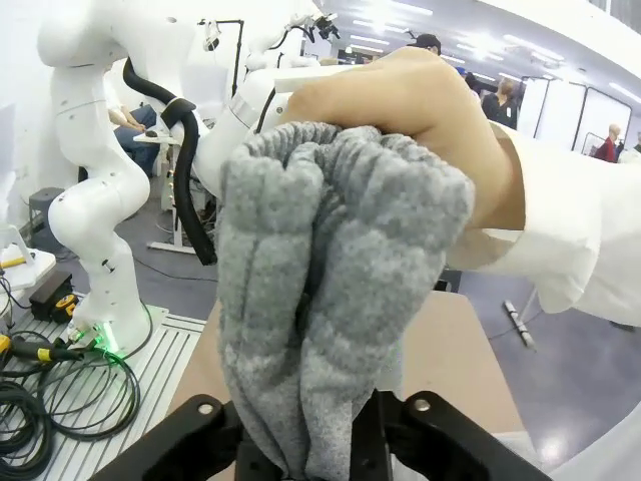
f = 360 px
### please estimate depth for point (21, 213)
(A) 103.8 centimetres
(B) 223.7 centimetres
B

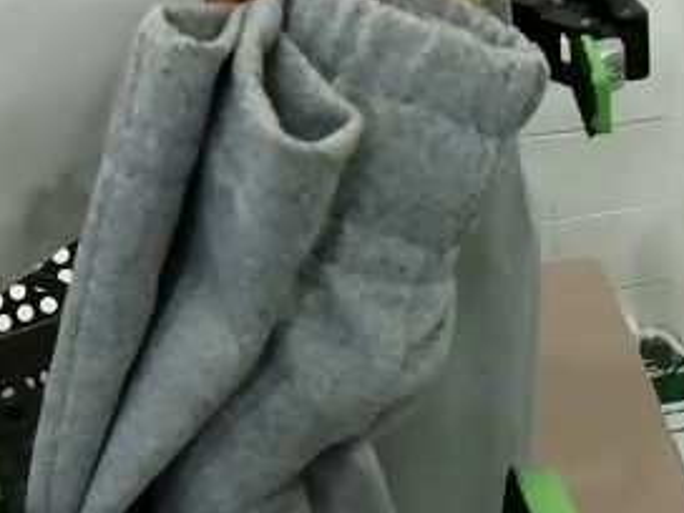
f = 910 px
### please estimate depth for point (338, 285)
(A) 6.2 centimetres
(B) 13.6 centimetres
B

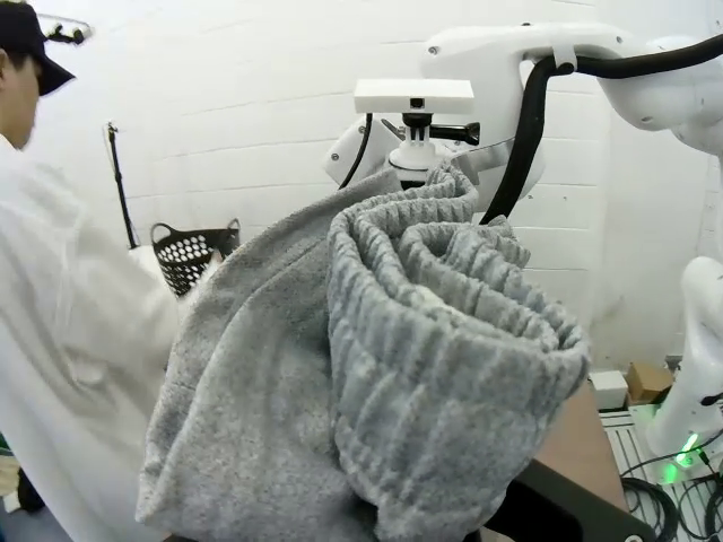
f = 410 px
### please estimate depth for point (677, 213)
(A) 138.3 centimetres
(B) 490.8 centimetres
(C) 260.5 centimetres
A

